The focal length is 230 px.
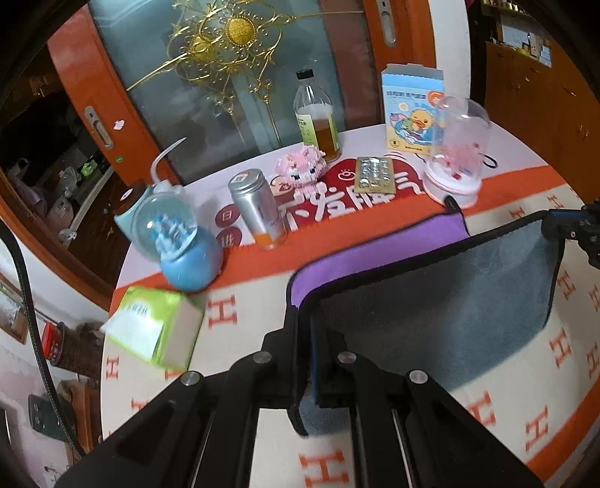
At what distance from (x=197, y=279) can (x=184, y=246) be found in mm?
53

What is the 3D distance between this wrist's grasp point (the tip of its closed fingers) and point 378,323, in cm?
5.4

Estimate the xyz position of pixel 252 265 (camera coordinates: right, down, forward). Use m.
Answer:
(-0.068, 0.016, 0.339)

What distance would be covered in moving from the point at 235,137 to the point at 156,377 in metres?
0.583

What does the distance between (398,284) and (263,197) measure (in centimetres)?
20.8

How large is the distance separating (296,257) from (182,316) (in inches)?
6.91

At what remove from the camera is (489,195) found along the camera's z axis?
30.4cm

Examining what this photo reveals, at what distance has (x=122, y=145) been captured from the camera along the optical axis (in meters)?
0.440

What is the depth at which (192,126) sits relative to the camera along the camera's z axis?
0.488m

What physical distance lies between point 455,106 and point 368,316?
0.305m

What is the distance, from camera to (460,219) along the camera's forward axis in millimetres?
276

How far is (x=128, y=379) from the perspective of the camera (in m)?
0.262

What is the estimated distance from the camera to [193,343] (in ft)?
0.914

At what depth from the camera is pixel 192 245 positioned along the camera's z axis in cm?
29.8

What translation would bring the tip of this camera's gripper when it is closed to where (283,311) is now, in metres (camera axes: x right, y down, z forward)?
(-0.019, 0.036, 0.153)

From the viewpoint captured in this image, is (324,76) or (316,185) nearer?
(316,185)

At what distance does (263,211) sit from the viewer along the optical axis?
30.1 cm

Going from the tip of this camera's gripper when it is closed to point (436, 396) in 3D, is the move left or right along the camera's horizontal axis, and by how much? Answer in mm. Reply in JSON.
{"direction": "right", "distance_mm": 44}

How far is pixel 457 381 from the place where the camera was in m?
0.158

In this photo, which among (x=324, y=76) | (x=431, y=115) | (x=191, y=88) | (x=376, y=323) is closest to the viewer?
(x=376, y=323)

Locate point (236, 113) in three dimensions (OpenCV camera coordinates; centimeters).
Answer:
(-16.1, -36.3, 50.1)

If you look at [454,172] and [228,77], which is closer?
[454,172]

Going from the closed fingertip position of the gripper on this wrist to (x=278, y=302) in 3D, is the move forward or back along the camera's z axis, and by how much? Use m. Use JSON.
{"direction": "forward", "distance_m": 0.162}

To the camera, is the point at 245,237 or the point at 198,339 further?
the point at 245,237

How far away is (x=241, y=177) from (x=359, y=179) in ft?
0.700

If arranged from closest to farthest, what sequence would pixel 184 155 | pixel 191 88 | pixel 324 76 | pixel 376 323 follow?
1. pixel 376 323
2. pixel 191 88
3. pixel 324 76
4. pixel 184 155

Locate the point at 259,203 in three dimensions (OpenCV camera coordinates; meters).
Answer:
(-0.051, -0.066, 0.292)
